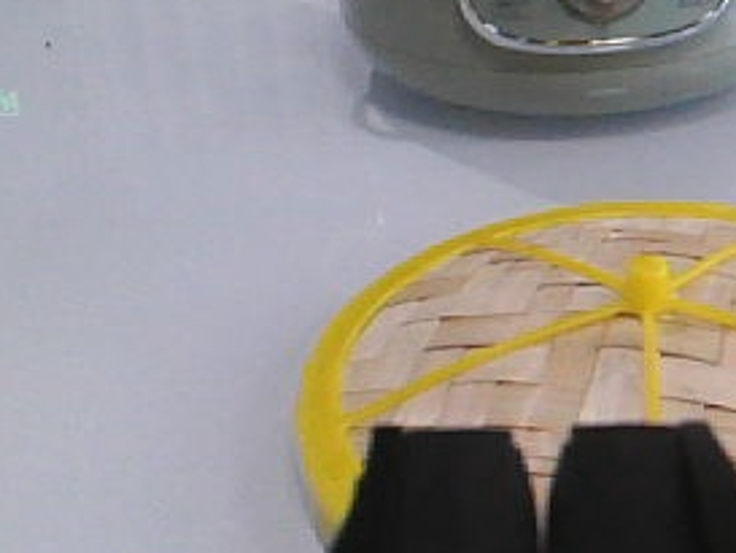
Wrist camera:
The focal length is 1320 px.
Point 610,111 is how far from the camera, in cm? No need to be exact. 60 centimetres
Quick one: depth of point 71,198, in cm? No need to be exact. 61 centimetres
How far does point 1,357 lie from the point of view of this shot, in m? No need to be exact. 0.50 metres
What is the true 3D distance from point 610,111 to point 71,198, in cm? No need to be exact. 24 centimetres
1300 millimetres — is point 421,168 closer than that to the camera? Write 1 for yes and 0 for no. 1
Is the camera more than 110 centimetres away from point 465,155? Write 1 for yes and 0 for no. 0
